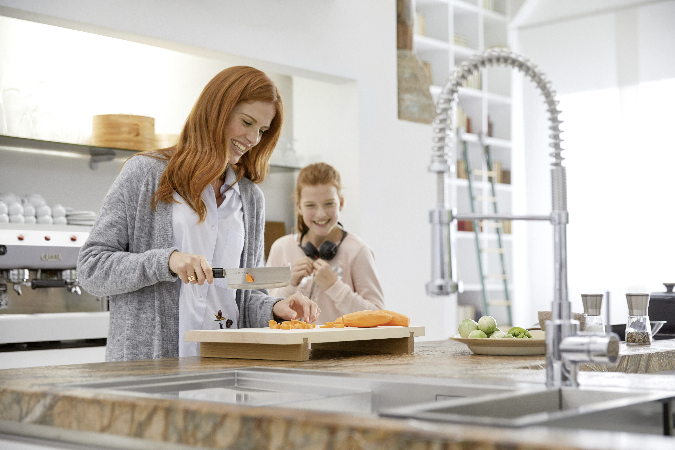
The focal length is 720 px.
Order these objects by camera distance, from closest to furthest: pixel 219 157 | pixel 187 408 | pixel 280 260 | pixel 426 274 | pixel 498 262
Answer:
pixel 187 408 < pixel 219 157 < pixel 280 260 < pixel 426 274 < pixel 498 262

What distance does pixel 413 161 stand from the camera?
4.81 metres

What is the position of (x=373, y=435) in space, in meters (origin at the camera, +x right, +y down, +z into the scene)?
(0.04, 0.21, 0.72)

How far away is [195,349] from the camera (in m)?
2.03

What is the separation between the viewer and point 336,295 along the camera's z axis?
3172 millimetres

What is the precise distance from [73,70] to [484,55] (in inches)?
122

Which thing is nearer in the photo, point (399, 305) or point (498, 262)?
point (399, 305)

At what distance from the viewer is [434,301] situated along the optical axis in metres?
4.94

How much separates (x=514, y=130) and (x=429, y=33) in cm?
146

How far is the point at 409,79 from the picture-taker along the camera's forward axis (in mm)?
4879

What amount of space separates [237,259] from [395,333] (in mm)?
576

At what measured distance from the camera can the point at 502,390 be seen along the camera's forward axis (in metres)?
1.09

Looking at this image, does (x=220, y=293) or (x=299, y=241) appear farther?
(x=299, y=241)

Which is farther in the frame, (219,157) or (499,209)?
(499,209)

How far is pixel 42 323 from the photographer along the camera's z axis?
3.19 m

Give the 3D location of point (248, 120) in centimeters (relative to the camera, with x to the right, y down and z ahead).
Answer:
(-26, -31, 214)

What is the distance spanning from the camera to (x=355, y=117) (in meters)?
4.43

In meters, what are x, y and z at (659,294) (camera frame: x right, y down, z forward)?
(1.22, 0.27, 2.75)

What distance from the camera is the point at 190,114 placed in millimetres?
2133

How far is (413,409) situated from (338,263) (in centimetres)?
251

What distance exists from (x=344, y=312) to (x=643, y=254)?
4370 mm

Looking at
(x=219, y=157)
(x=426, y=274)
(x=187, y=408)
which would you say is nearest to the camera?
(x=187, y=408)

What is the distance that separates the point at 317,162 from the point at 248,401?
105 inches
